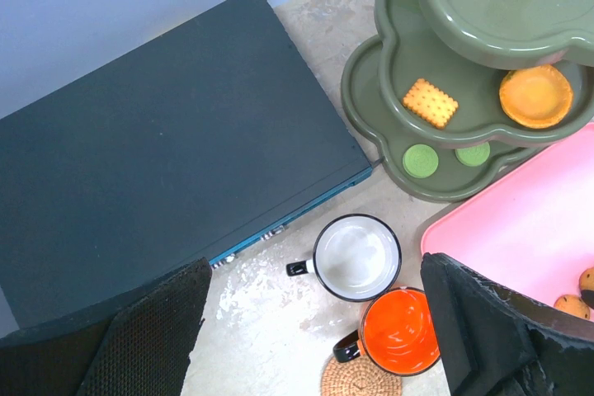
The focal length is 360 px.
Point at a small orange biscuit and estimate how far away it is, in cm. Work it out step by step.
Position in the image: (428, 102)
Edge pixels: (410, 89), (450, 117)
Span in the image = √((450 − 410)² + (117 − 89)²) = 49 px
Real span ≈ 4.6 cm
Distance = focal length × real span / span in the image = 360 × 4.6 / 49 = 33.8 cm
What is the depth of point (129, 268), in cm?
40.7
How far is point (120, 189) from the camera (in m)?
0.42
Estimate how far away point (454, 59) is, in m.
0.34
